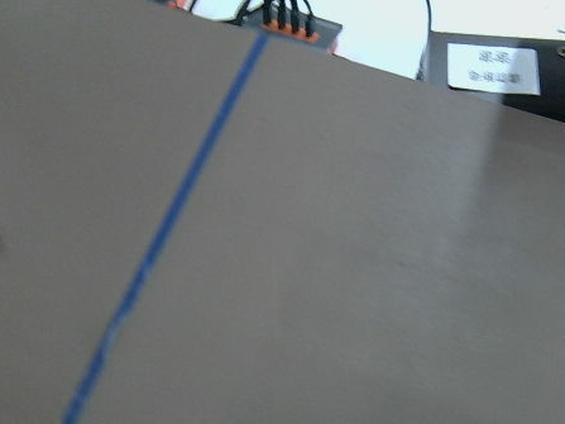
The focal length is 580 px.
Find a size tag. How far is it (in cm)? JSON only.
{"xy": [477, 68], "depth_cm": 52.4}
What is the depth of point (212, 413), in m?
0.387
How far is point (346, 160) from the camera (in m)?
0.454
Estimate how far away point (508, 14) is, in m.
0.636
